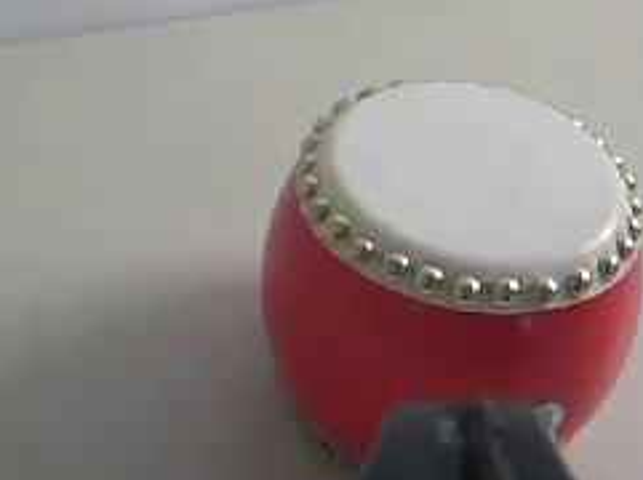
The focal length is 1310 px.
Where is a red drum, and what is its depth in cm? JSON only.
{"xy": [452, 246], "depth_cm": 40.1}
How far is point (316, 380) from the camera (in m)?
0.437
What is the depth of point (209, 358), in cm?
50.1
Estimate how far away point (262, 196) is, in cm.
58.6
